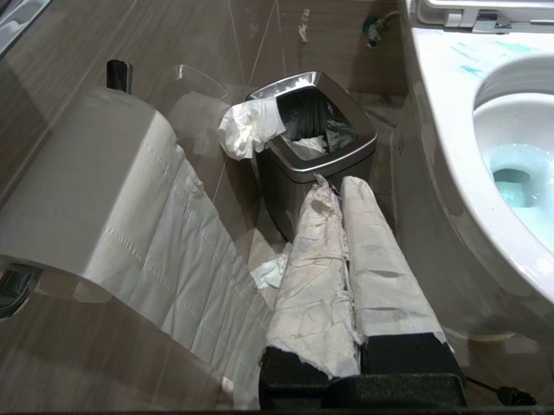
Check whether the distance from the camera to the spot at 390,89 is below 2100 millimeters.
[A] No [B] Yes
[B] Yes
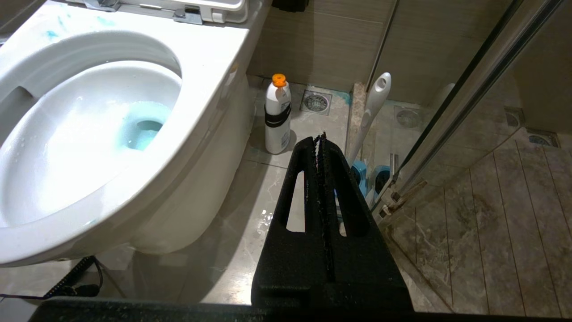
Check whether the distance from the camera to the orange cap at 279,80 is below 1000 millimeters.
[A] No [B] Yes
[B] Yes
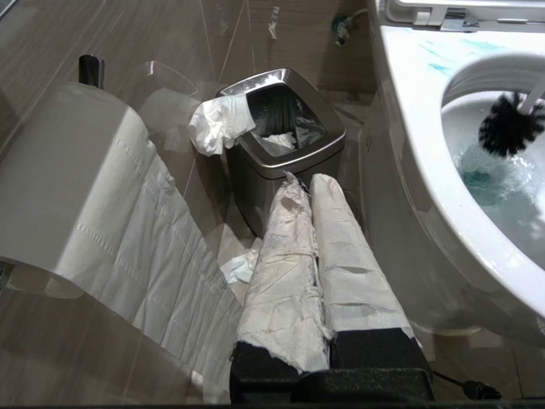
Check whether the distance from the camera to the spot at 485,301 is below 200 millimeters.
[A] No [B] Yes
[A] No
